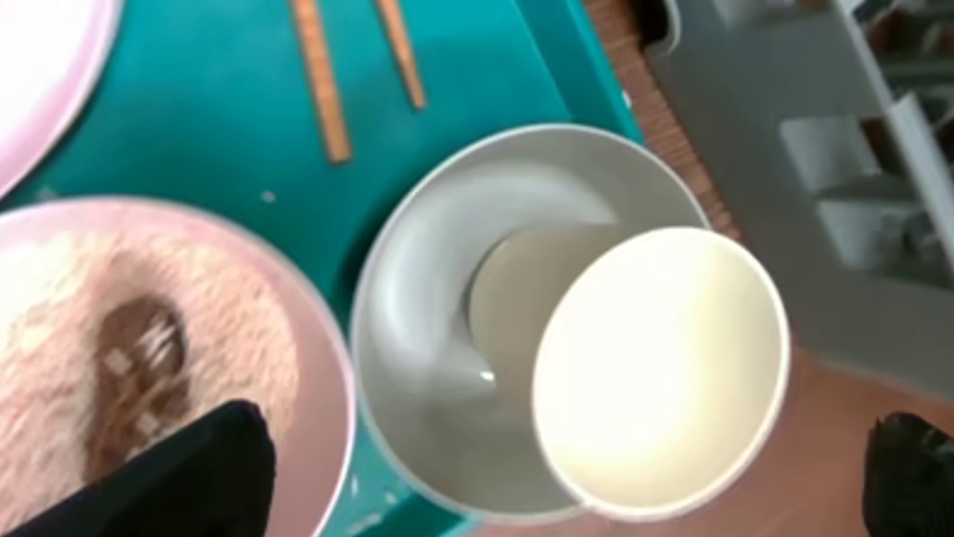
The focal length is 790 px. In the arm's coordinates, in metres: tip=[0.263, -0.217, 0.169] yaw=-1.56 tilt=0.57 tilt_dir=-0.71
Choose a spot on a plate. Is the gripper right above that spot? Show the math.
Plate: at (6, 76)
Going straight down, the gripper lands at: (370, 255)
Offset right in the image ≈ -0.095 m
Offset up in the image ≈ 0.052 m
Image right, in the arm's axes = (cos(yaw), sin(yaw)) = (cos(-1.56), sin(-1.56)) = (0.011, -1.000)
Image up, in the arm's axes = (-sin(yaw), cos(yaw)) = (1.000, 0.011)
Move = offset right × image right + offset up × image up = -0.095 × (0.011, -1.000) + 0.052 × (1.000, 0.011) = (0.051, 0.096) m
Goal = tip + move = (0.263, -0.217) + (0.051, 0.096) = (0.314, -0.121) m
Length of the move = √(0.051² + 0.096²) = 0.109 m
Lined up (within 0.02 m)? 0.109 ≥ 0.02, so no
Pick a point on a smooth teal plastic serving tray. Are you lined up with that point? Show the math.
Smooth teal plastic serving tray: at (195, 129)
Going straight down, the gripper lands at: (370, 255)
Offset right in the image ≈ -0.050 m
Offset up in the image ≈ 0.039 m
Image right, in the arm's axes = (cos(yaw), sin(yaw)) = (cos(-1.56), sin(-1.56)) = (0.011, -1.000)
Image up, in the arm's axes = (-sin(yaw), cos(yaw)) = (1.000, 0.011)
Move = offset right × image right + offset up × image up = -0.050 × (0.011, -1.000) + 0.039 × (1.000, 0.011) = (0.038, 0.050) m
Goal = tip + move = (0.263, -0.217) + (0.038, 0.050) = (0.301, -0.167) m
Length of the move = √(0.038² + 0.050²) = 0.063 m
Lined up (within 0.02 m)? 0.063 ≥ 0.02, so no
